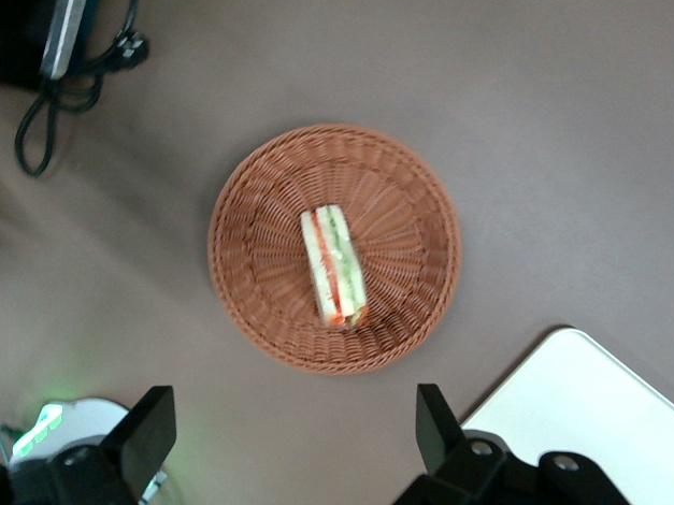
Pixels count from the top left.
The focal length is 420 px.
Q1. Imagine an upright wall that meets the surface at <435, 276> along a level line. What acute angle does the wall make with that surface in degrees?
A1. 28

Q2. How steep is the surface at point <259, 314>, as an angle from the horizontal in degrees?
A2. 58

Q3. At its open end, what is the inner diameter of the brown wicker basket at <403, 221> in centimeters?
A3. 27.3

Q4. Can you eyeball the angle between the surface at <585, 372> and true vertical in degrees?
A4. 90

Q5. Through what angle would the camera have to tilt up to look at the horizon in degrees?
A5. 78

